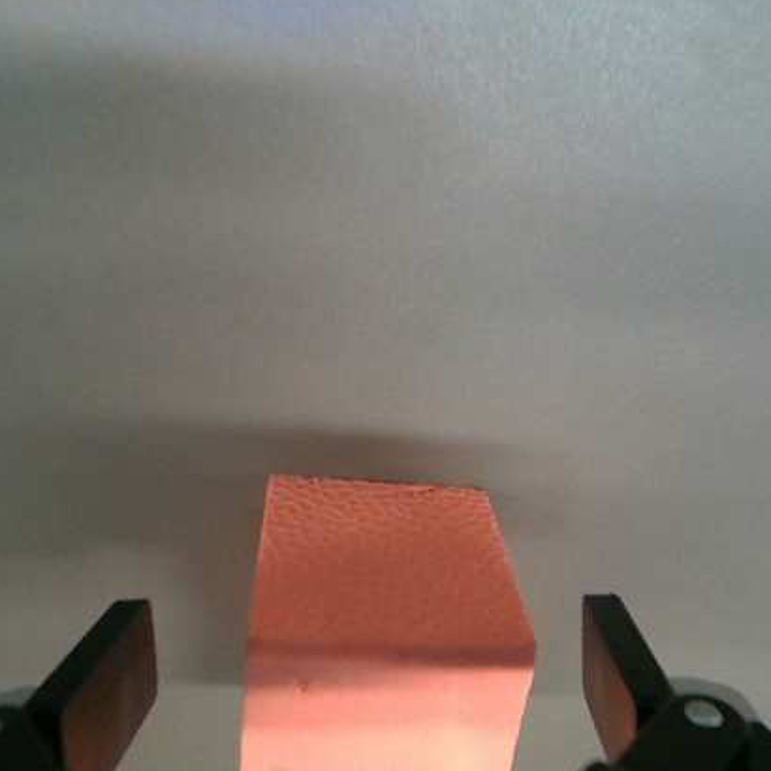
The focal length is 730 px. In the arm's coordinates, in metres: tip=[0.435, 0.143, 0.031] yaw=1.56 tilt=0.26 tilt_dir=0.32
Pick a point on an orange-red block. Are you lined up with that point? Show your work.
Orange-red block: pixel (390, 647)
Going straight down, the gripper lands at: (369, 606)
Offset right in the image ≈ 0.003 m
Offset up in the image ≈ 0.007 m, after correcting for the viewing angle (in raw pixels, the point is below the landing spot)
Image right, in the arm's axes = (cos(yaw), sin(yaw)) = (cos(1.56), sin(1.56)) = (0.011, 1.000)
Image up, in the arm's axes = (-sin(yaw), cos(yaw)) = (-1.000, 0.011)
Move = offset right · image right + offset up · image up = 0.003 · (0.011, 1.000) + 0.007 · (-1.000, 0.011) = (-0.007, 0.003) m
New position = tip + move = (0.435, 0.143) + (-0.007, 0.003) = (0.428, 0.146) m
Distance to move = √((-0.007)² + 0.003²) = 0.008 m
Lined up (within 0.02 m)? 0.008 < 0.02, so yes
